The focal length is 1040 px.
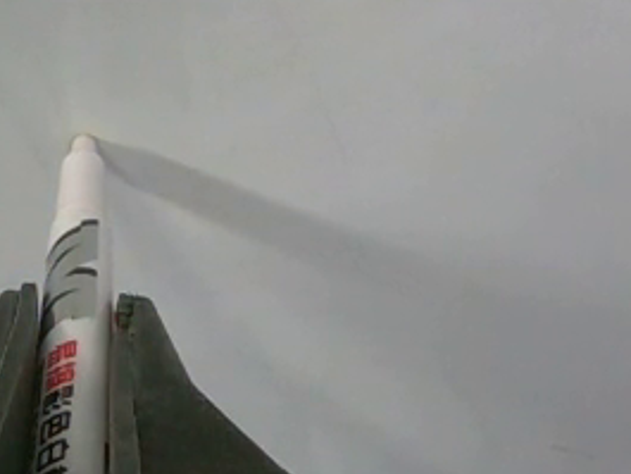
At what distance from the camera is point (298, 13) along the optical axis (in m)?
0.18

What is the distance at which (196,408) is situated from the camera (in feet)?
0.33

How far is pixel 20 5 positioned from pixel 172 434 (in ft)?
0.32

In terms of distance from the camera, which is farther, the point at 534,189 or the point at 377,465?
the point at 377,465

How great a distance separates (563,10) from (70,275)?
98 millimetres

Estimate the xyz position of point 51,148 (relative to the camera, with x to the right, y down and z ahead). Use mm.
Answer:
(-48, -16, 181)

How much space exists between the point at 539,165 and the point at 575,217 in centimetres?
1.5

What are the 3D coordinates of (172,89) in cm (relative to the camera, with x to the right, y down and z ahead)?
(-2.5, -2.6, 17.9)

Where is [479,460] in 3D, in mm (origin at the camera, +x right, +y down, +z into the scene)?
(36, 51, 248)

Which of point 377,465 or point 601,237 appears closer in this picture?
point 601,237

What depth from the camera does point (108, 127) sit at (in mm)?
181

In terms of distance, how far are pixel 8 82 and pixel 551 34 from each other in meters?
0.10

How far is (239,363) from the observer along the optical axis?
21.9cm

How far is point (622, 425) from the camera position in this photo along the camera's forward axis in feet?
0.82

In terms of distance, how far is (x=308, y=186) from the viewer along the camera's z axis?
7.74 inches

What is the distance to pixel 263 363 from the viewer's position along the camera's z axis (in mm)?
220

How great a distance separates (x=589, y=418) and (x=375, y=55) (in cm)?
10.7

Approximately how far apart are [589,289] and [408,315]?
0.04 meters

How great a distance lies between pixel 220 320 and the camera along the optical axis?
211 mm

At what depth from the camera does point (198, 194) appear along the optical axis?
193 millimetres
